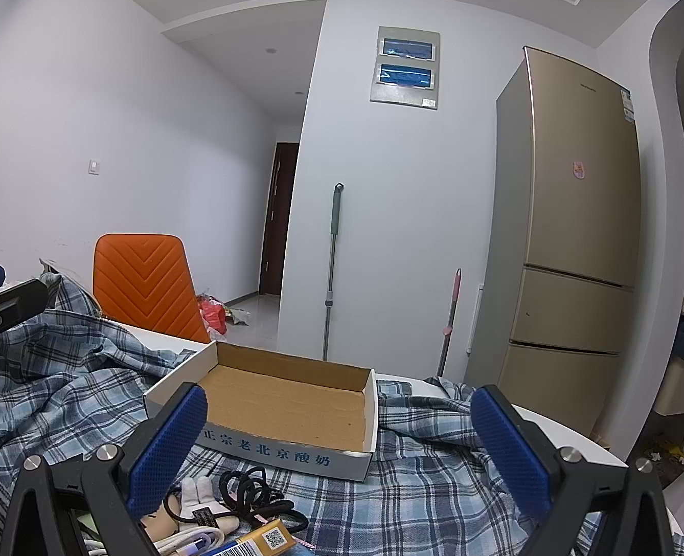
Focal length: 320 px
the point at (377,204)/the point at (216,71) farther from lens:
The point at (216,71)
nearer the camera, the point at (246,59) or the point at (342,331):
The point at (342,331)
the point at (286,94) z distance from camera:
307 cm
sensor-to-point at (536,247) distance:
86 cm
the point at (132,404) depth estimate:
30 cm
